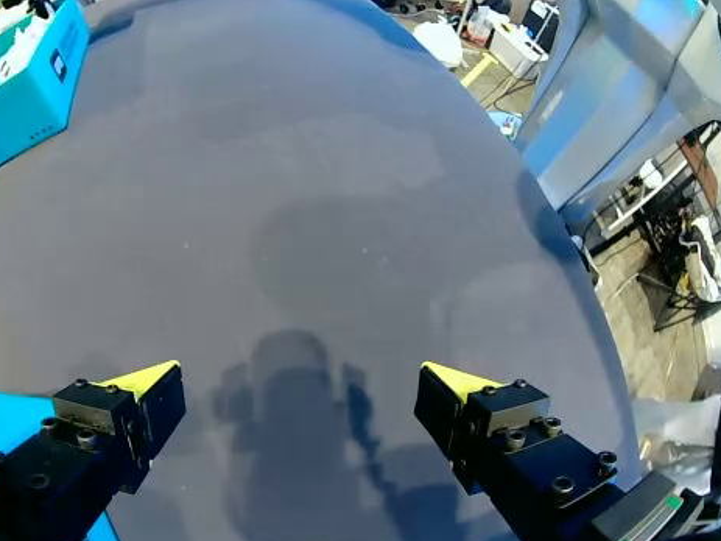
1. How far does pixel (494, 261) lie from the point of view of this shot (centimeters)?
Around 36.2 centimeters.
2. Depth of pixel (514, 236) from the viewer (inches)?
Approximately 15.0 inches.
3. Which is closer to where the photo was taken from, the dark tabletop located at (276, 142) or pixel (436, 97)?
Looks like the dark tabletop located at (276, 142).
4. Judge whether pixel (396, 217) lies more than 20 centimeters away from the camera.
yes
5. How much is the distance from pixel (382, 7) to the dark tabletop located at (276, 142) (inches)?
Looks like 92.2 inches.
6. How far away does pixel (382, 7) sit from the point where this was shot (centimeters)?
I'd estimate 186.7 centimeters.
